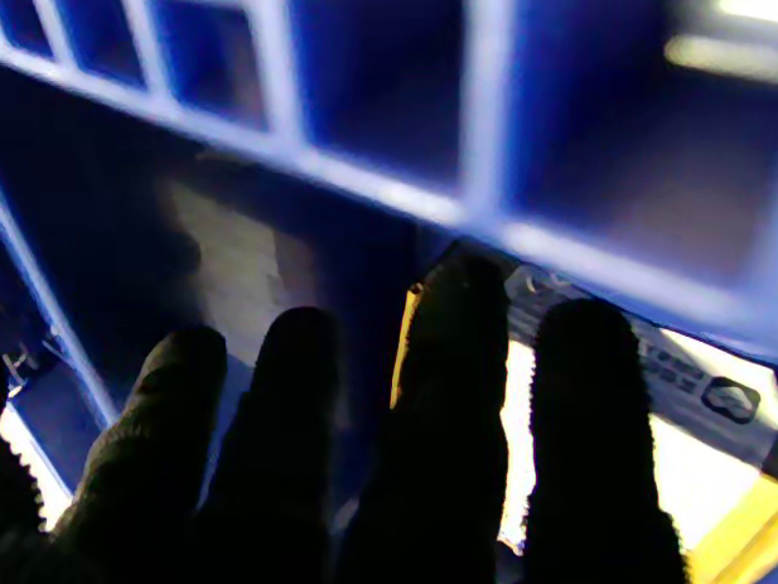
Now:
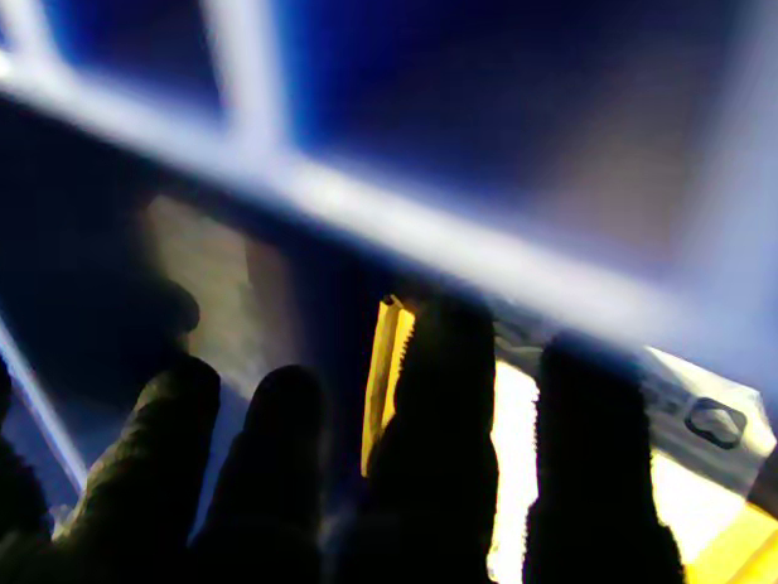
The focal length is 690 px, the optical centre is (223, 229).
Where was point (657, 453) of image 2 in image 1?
[666, 425]
